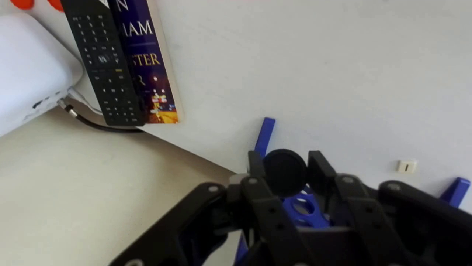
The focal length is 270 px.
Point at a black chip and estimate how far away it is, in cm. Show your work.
Position in the image: (284, 177)
Opposite edges: (283, 149), (287, 197)
Size in pixels = sqrt((287 - 283)^2 + (197 - 149)^2) = 48 px
Real size: about 3.1 cm
Depth = focal length * real size / size in pixels = 270 * 3.1 / 48 = 17.4 cm
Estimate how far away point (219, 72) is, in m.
0.34
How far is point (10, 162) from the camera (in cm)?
34.4
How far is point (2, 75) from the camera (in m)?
0.28
